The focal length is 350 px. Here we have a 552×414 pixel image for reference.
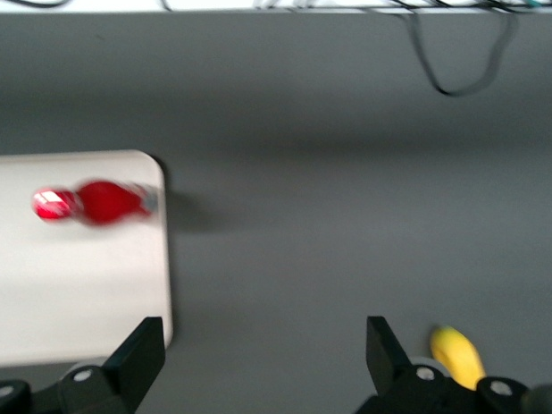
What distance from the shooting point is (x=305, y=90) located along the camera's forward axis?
1.547 ft

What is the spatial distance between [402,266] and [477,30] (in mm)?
355

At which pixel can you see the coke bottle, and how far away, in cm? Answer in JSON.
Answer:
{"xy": [96, 202], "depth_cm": 33.8}

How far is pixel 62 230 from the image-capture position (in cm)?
45.5

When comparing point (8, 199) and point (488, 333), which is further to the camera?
point (488, 333)

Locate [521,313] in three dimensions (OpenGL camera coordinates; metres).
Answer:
(0.355, -0.154, -0.487)

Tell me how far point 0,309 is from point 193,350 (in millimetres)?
254

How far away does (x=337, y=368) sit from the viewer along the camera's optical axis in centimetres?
47.4

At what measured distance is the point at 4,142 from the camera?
45.2 centimetres

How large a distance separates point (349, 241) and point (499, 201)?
0.227 m

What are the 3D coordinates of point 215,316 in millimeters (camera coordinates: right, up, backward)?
(-81, -148, -466)

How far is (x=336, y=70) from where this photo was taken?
1.554 feet

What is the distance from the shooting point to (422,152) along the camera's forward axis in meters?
0.480

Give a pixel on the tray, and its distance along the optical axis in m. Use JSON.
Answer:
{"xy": [73, 285], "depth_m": 0.456}

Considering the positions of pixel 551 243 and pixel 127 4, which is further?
pixel 551 243

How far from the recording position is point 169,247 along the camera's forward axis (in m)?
0.463

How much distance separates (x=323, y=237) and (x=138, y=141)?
0.922 feet

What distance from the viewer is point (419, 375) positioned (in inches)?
3.63
